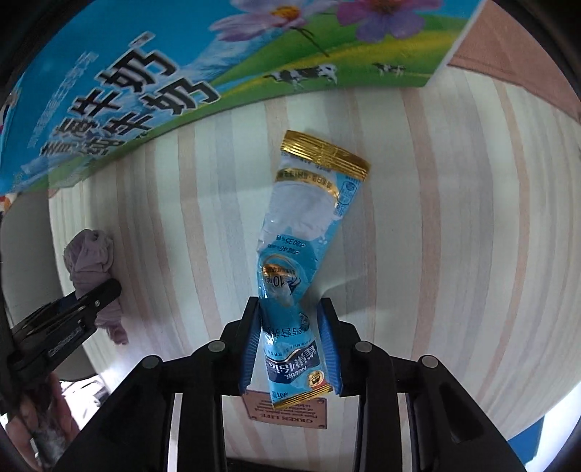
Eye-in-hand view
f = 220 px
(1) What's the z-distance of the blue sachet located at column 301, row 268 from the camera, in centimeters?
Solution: It's roughly 10.8 centimeters from the lens.
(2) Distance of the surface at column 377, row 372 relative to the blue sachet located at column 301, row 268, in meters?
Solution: Estimated: 0.061 meters.
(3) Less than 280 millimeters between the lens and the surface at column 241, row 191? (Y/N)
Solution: Y
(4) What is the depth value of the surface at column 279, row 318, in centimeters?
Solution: That's 10.7 centimeters.
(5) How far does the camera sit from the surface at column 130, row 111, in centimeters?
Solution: The depth is 8.1 centimeters.
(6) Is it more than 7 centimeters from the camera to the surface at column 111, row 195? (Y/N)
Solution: Y
